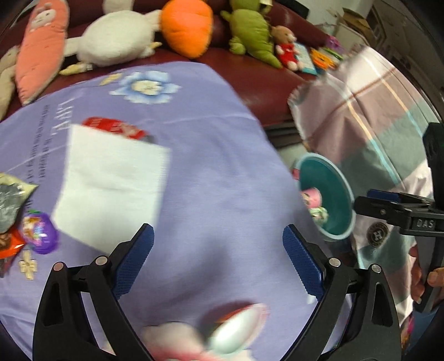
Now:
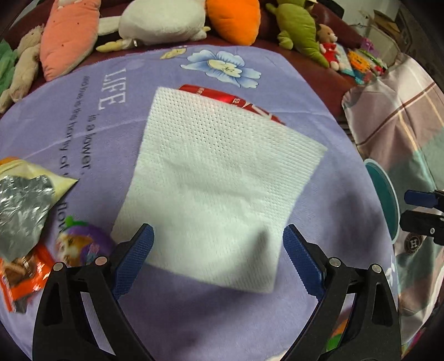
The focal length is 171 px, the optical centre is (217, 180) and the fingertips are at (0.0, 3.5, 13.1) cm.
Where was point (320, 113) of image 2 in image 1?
[231, 114]
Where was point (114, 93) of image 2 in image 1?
[63, 121]
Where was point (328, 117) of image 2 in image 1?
[241, 117]
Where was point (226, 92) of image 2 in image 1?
[131, 113]
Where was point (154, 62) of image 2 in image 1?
[94, 89]
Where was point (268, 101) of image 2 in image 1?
[172, 113]
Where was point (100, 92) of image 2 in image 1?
[54, 120]
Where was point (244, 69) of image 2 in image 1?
[166, 85]
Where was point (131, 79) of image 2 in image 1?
[76, 107]
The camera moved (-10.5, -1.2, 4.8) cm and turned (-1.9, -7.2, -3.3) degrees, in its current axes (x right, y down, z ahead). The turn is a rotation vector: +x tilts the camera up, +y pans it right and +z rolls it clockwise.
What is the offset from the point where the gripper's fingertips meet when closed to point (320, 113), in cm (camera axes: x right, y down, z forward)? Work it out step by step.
Same point in image 1: (231, 114)
Lens distortion: too large to triangulate
Depth by eye ≈ 23.3 cm
Right of the camera ≈ 17.4 cm
Down from the camera ≈ -11.3 cm
Offset = (right, down, depth) − fingertips = (17.4, -11.3, 23.3) − (0.0, 3.5, 13.1) = (17.4, -14.8, 10.2) cm
Between the fingers? no
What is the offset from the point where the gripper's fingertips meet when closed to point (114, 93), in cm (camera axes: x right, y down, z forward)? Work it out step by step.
Same point in image 1: (63, 121)
Lens distortion: too large to triangulate
Depth by eye ≈ 17.6 cm
Right of the camera ≈ -13.8 cm
Down from the camera ≈ -11.6 cm
Offset = (right, down, depth) − fingertips = (-13.8, -11.6, 17.6) − (0.0, 3.5, 13.1) = (-13.8, -15.1, 4.5) cm
Between the fingers? no
